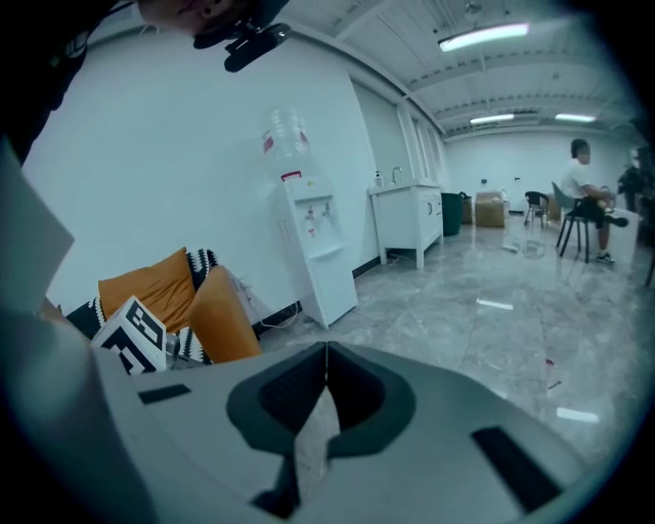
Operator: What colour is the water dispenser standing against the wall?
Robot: The water dispenser is white.
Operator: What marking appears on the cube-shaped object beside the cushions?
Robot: Black-and-white blocky marker patterns
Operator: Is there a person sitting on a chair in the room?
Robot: Yes, a person is sitting on a chair on the right side of the room.
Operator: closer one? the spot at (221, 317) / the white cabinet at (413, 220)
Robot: The spot at (221, 317)
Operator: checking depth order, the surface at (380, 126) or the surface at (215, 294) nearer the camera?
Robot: The surface at (215, 294)
